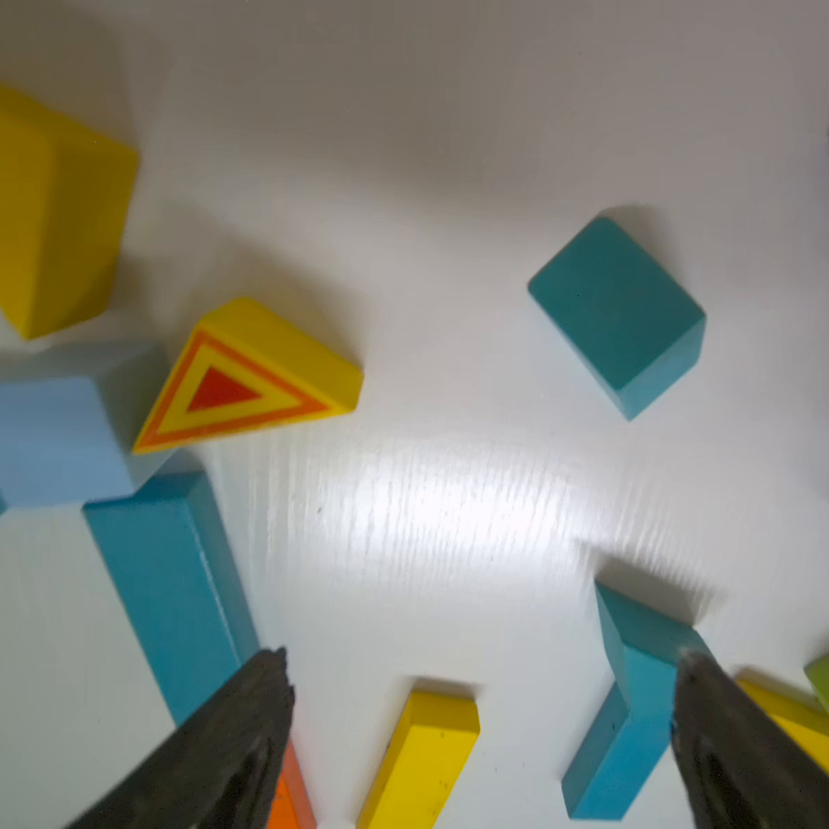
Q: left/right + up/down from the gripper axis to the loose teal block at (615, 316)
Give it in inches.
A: Aligning the claw with the loose teal block at (615, 316) in gripper coordinates takes 1.4 inches right and 2.1 inches up.
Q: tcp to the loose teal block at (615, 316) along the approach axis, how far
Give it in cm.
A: The axial distance from the jaws to the loose teal block at (615, 316) is 5.7 centimeters.
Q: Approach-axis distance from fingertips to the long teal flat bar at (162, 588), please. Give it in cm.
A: The forward offset of the long teal flat bar at (162, 588) from the gripper's fingertips along the approach axis is 4.3 centimeters.
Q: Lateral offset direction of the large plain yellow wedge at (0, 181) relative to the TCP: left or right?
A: To center on the large plain yellow wedge at (0, 181), the arm must translate left.
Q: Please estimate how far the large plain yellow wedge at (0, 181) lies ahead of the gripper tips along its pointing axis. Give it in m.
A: Along the gripper's pointing direction, the large plain yellow wedge at (0, 181) lies ahead of the fingertips by 0.036 meters.
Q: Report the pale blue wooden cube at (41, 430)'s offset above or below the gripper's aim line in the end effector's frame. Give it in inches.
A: The TCP, moving up or down in the end effector's frame to center on the pale blue wooden cube at (41, 430), needs to go 1.5 inches up.
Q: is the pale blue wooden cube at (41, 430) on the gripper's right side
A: No
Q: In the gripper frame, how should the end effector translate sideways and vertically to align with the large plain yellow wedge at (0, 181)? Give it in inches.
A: To line the gripper up with the large plain yellow wedge at (0, 181) in its own frame, it should move 3.7 inches left and 3.4 inches up.
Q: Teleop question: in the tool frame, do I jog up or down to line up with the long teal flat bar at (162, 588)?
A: For pointing at the long teal flat bar at (162, 588), the required vertical shift in the gripper's own frame is down.
